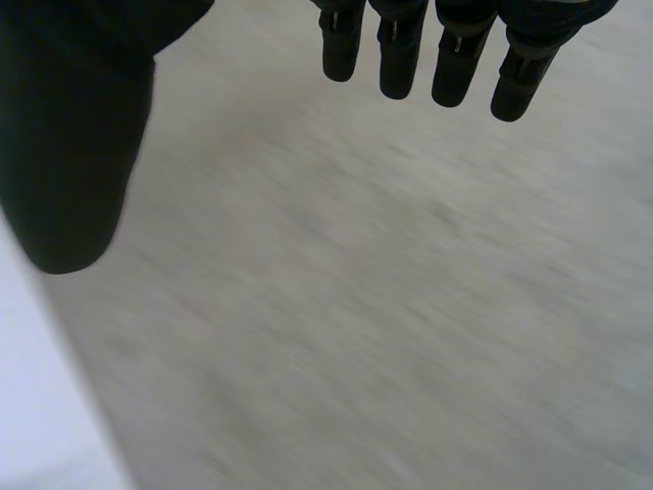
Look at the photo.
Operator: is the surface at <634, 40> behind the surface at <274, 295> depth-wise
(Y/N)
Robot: Y.
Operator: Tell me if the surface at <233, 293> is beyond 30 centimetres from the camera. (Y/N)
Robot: Y.
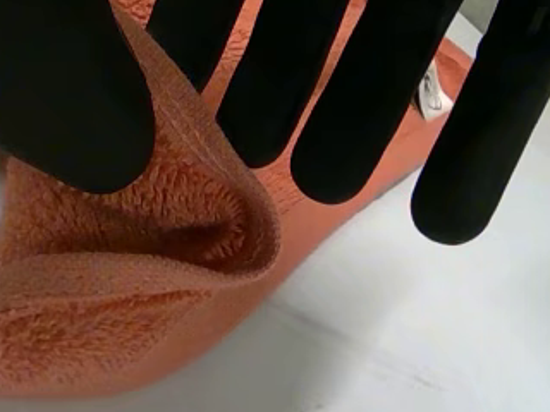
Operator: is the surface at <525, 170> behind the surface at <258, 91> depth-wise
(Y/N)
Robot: Y.
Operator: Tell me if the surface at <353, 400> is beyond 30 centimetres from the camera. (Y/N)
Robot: N.
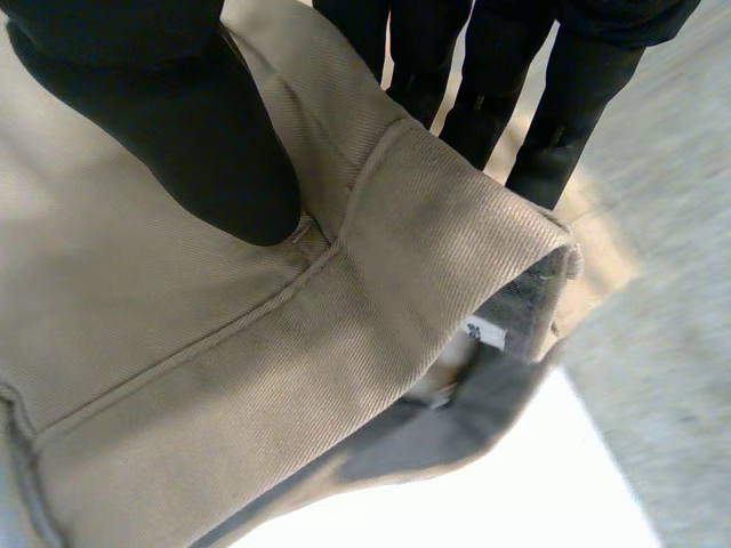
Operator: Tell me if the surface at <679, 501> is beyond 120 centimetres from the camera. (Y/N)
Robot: N.
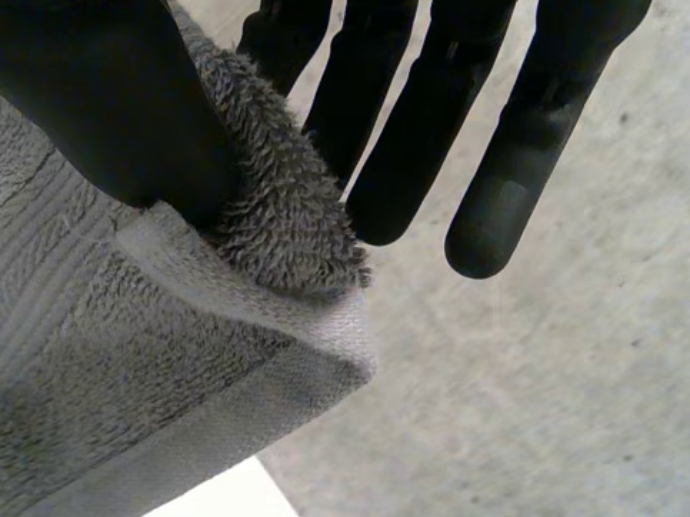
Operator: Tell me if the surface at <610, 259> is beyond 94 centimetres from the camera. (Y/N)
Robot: N.
